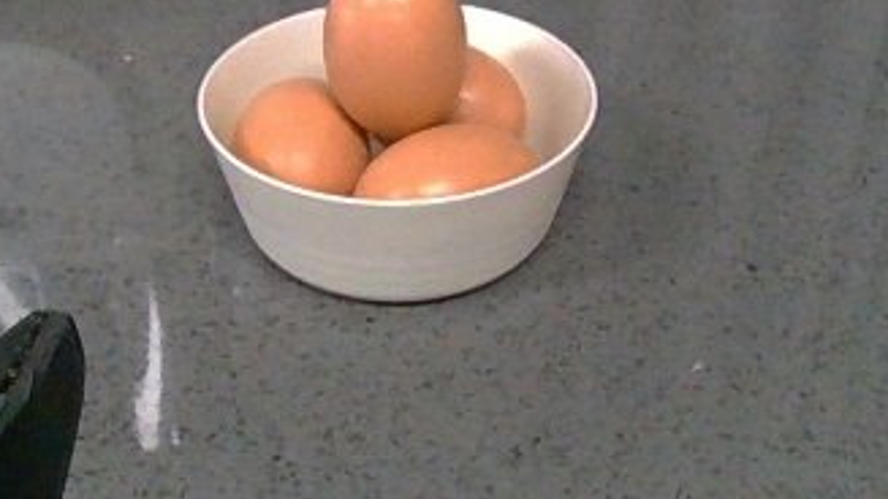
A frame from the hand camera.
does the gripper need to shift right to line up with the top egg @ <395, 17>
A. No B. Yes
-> A
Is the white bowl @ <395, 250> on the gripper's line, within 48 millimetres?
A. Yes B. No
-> B
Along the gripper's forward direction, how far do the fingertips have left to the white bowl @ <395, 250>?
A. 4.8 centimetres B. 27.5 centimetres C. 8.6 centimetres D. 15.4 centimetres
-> D
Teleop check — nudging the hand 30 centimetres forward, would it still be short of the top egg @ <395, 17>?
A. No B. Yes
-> A
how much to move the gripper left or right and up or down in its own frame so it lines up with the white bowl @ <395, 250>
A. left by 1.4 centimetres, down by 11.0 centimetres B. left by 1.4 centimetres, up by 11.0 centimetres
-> A
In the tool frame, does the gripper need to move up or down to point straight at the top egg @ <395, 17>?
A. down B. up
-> A
